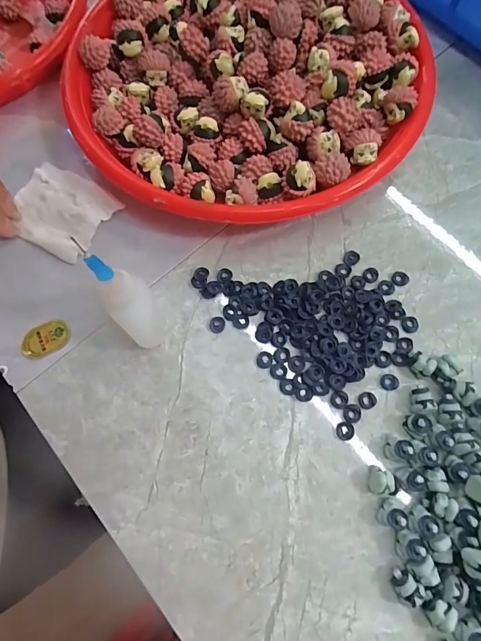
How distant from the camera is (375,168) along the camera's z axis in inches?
8.37

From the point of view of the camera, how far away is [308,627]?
184 mm

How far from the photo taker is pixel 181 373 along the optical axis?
21.4cm

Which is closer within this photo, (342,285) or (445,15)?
(342,285)

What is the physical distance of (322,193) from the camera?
0.209 m

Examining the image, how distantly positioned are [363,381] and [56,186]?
22.5 centimetres

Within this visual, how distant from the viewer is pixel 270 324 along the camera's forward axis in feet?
0.709

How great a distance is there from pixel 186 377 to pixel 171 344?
0.021m

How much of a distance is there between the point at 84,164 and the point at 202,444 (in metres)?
0.197

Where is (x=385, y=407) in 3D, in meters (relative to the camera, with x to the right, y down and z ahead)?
(0.078, 0.046, 0.207)

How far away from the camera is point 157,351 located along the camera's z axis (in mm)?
217

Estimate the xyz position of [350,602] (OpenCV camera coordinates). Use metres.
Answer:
(0.051, 0.130, 0.186)

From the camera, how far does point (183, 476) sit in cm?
20.1

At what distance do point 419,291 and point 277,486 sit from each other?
13.4cm

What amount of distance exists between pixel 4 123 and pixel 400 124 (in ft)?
0.891

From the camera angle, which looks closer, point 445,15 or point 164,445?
point 164,445

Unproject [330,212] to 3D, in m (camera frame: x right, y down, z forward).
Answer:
(0.057, -0.069, 0.238)

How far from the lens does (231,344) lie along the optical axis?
217 mm

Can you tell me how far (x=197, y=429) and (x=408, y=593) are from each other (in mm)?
120

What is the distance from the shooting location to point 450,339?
0.215 metres

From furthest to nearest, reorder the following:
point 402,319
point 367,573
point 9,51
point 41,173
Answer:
point 9,51, point 41,173, point 402,319, point 367,573

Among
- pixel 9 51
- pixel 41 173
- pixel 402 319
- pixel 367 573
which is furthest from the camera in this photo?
pixel 9 51

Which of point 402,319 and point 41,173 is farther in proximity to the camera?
point 41,173
